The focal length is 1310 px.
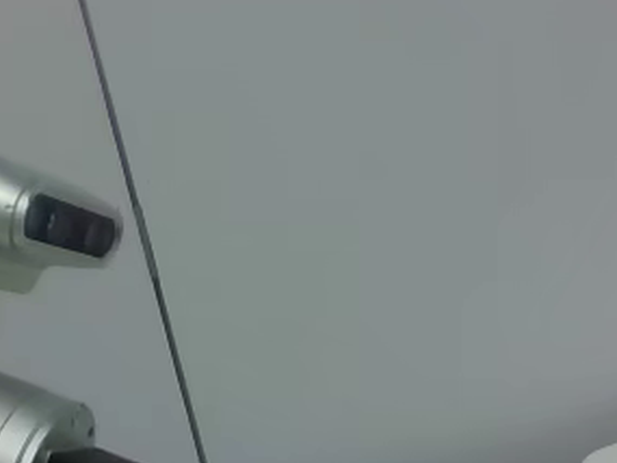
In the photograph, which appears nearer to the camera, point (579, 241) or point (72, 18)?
point (72, 18)

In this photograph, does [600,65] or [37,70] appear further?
[600,65]

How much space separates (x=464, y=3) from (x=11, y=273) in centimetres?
41.4

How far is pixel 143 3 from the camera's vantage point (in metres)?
0.753

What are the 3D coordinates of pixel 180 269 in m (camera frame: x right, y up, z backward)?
(-0.076, -0.023, -0.782)

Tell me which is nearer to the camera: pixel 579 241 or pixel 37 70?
pixel 37 70

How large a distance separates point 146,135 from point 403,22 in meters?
0.171

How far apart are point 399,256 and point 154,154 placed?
168mm

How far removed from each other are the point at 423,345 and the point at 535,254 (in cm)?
9.3

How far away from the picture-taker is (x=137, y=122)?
0.762 metres

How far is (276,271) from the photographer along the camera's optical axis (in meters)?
0.799

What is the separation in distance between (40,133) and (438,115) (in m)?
0.243

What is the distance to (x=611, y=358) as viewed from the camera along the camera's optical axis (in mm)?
870

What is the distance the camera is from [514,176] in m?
0.835

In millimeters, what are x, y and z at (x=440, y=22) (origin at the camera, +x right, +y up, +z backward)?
(79, 126, -807)

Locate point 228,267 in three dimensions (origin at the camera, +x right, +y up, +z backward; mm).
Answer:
(-48, -22, -790)

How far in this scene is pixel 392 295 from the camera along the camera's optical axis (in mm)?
822

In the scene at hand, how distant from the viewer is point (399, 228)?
81.8 cm

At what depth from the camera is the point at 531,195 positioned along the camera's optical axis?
2.754ft

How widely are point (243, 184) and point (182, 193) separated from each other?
0.122ft

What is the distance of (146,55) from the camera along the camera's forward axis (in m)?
0.757
